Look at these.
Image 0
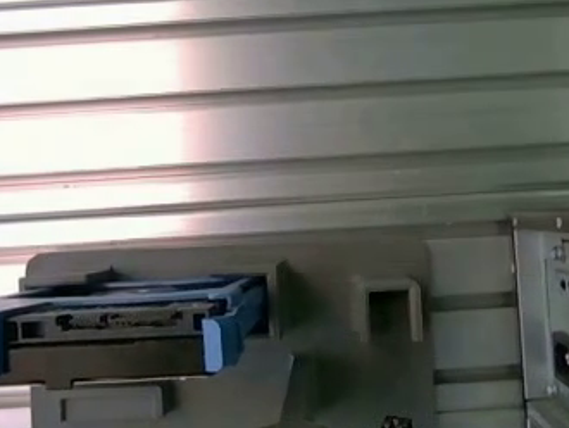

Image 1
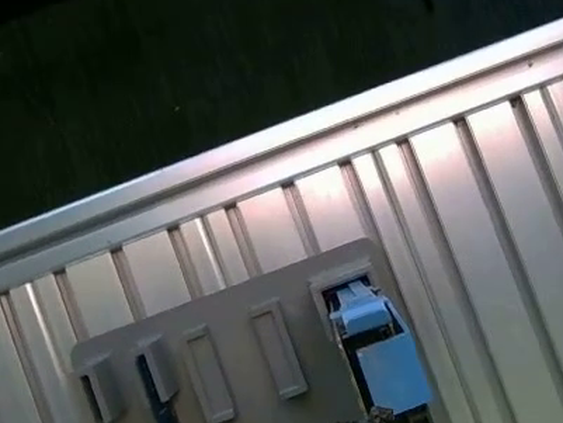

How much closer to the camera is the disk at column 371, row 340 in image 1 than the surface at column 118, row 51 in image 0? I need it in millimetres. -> 182
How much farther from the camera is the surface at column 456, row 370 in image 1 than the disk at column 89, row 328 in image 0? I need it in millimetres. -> 119
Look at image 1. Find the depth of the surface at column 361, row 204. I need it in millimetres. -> 358
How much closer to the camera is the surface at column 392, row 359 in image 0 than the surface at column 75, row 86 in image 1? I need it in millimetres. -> 865
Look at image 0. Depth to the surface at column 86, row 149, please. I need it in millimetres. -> 385
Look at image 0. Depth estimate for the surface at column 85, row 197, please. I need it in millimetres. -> 385
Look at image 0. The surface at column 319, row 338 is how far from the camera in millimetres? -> 369
